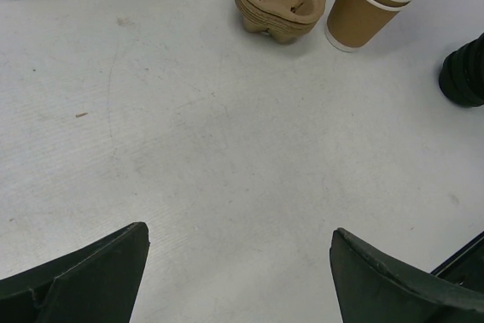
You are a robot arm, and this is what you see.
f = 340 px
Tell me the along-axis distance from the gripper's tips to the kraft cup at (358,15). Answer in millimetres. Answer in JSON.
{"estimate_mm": 353}

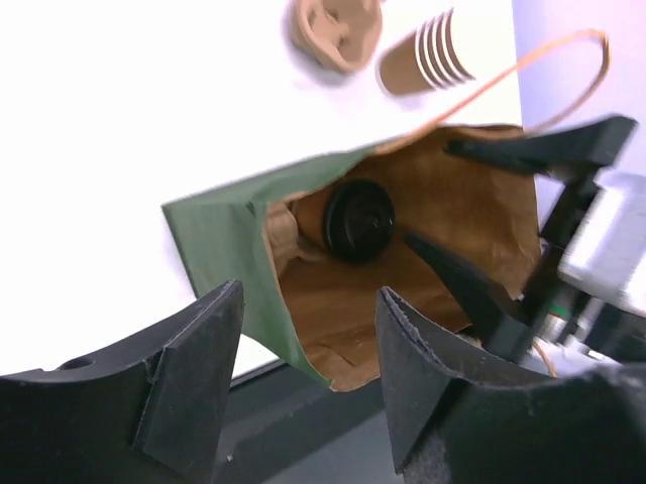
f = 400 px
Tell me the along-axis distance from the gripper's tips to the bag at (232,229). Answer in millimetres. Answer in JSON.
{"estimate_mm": 70}

